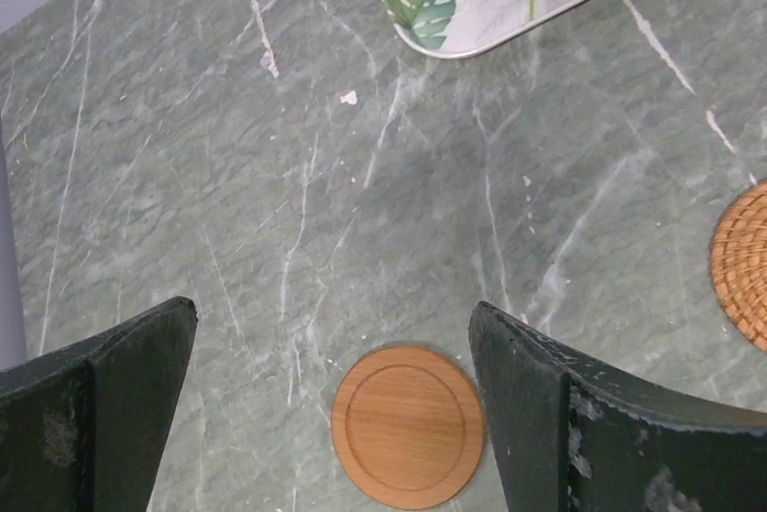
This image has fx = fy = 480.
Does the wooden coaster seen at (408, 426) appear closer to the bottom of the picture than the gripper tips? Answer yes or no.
Yes.
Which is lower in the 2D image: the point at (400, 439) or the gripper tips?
The point at (400, 439) is lower in the 2D image.
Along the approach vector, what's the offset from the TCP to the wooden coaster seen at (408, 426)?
Around 1.3 centimeters to go.
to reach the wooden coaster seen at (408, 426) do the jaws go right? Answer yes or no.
yes
